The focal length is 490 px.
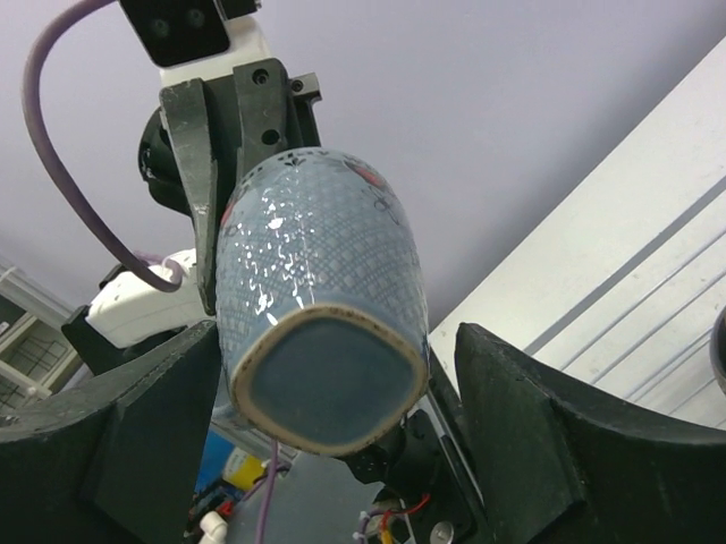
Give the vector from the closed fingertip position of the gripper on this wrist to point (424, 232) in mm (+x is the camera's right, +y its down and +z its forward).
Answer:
(105, -80, 636)

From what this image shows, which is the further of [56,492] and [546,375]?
[546,375]

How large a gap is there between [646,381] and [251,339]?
445 millimetres

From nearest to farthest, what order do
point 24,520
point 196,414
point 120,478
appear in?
point 24,520 < point 120,478 < point 196,414

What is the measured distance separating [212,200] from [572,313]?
0.482 metres

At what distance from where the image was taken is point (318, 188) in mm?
143

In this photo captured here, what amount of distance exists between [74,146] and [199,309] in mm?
420

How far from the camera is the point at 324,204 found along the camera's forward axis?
136 millimetres

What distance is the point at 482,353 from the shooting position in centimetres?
12.2

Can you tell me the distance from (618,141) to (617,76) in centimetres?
9.6

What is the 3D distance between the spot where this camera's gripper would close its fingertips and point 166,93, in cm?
15.3

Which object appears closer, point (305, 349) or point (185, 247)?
point (305, 349)

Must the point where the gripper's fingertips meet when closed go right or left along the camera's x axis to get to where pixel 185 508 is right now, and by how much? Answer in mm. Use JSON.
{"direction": "left", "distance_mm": 35}

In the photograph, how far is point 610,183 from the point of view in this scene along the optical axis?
681 millimetres

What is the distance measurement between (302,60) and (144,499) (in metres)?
0.688

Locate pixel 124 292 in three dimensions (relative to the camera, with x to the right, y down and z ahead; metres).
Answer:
(-0.224, 0.020, 0.453)

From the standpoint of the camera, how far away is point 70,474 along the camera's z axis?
66 mm

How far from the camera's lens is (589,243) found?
63.6 cm

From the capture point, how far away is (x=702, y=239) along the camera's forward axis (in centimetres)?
50.4

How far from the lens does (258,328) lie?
0.113 m

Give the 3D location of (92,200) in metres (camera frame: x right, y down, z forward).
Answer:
(-0.393, -0.105, 0.700)

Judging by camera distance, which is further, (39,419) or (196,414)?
(196,414)

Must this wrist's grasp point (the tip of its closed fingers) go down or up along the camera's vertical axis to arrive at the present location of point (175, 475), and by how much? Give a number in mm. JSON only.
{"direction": "down", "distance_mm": 27}

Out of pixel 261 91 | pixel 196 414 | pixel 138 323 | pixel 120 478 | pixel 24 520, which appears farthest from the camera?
pixel 138 323

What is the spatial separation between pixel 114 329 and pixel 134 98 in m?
0.363

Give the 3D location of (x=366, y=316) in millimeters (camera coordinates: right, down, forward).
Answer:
(1, 10, 110)

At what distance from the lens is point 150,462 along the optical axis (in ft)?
0.306
